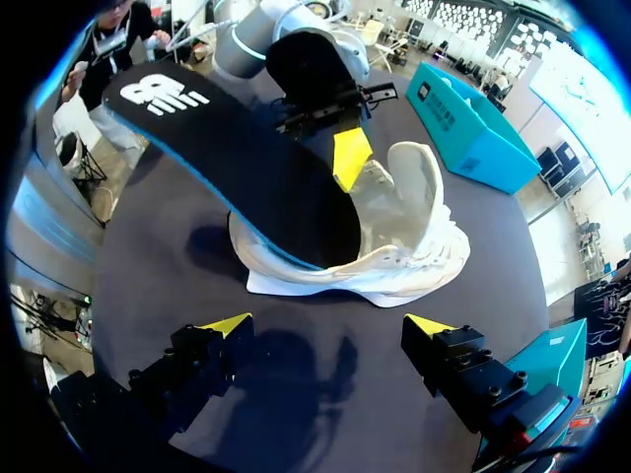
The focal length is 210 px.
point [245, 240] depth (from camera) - 0.144 m
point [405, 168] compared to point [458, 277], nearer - Point [405, 168]
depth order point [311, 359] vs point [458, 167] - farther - Point [458, 167]
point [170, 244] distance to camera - 0.214 m
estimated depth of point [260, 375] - 0.181 m
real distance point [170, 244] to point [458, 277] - 0.419 m
